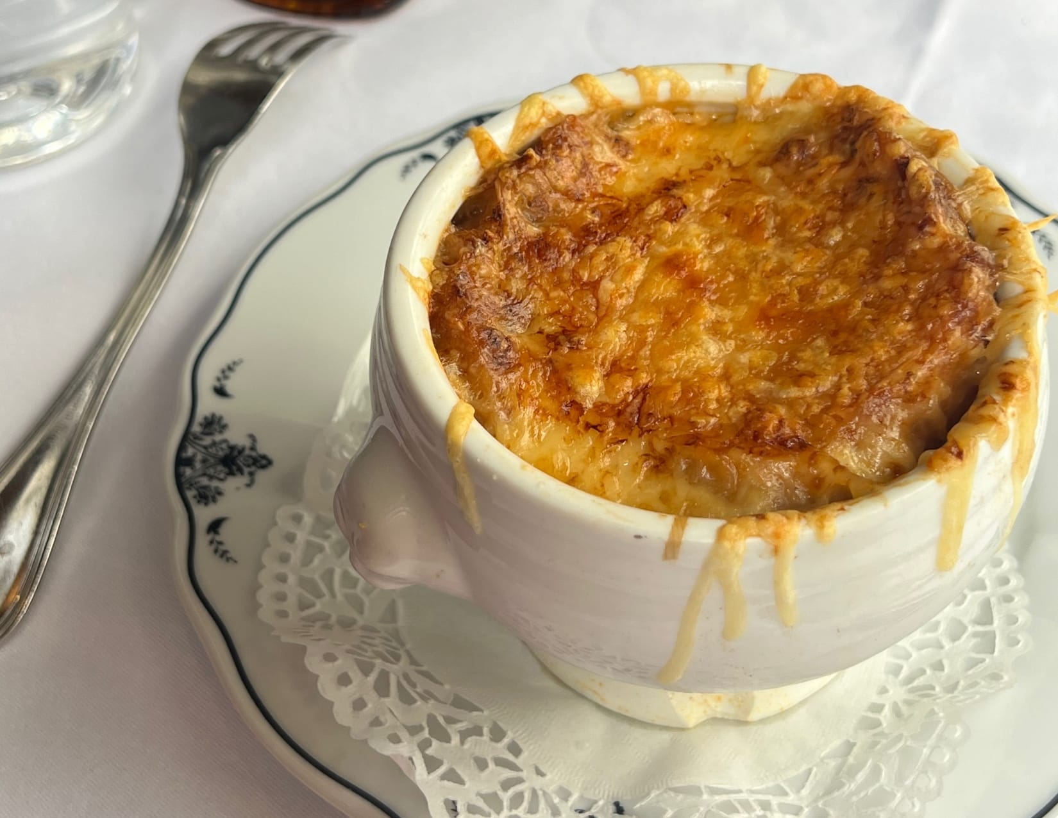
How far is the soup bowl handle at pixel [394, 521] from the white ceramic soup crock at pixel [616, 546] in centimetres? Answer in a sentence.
The soup bowl handle at pixel [394, 521] and the white ceramic soup crock at pixel [616, 546] sit about 4.4 cm from each other.

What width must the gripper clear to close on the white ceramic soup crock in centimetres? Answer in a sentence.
The width across the white ceramic soup crock works out to 10.5 cm.

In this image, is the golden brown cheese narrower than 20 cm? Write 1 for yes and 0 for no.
1

